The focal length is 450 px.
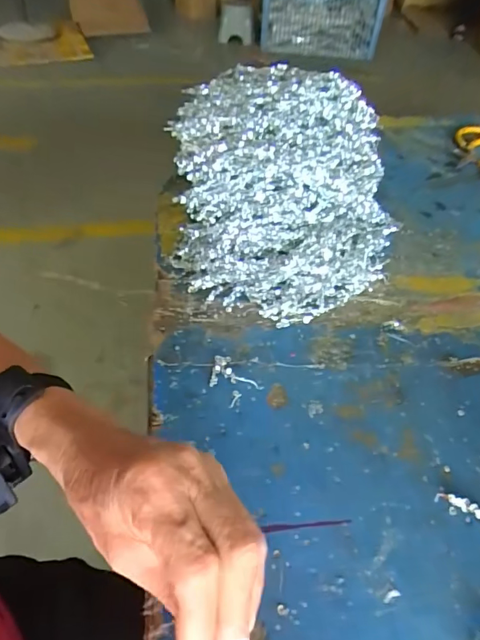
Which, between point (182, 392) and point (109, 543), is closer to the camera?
point (109, 543)

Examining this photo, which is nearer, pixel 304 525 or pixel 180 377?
pixel 304 525

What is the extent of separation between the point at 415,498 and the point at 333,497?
6.0 cm

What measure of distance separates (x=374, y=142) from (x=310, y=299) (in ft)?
0.59

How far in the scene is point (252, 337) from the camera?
0.42 metres

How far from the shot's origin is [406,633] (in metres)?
0.27

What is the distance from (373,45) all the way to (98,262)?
6.517ft

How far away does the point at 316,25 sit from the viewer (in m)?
2.39

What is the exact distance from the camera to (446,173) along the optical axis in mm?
641

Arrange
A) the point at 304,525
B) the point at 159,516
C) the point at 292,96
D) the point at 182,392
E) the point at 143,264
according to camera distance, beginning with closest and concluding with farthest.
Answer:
the point at 159,516
the point at 304,525
the point at 182,392
the point at 292,96
the point at 143,264

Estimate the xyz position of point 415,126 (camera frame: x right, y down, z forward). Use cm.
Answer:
(28.1, -30.9, 71.2)

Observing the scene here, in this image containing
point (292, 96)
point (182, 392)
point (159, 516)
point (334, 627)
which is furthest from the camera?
point (292, 96)

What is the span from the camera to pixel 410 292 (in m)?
0.48

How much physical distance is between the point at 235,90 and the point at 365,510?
38.1cm

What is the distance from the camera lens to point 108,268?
57.88 inches

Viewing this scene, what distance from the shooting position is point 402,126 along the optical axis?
70.9 cm

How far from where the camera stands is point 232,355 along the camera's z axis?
0.40 metres

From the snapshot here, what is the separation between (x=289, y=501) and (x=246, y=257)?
0.24 m

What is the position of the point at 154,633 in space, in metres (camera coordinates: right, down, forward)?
(-0.050, 0.183, 0.260)

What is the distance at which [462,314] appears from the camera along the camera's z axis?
1.506 feet

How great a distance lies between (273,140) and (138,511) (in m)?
0.34

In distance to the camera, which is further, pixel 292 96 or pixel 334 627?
pixel 292 96

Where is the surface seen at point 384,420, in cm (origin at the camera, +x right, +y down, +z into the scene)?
(11.9, 8.2, 36.6)
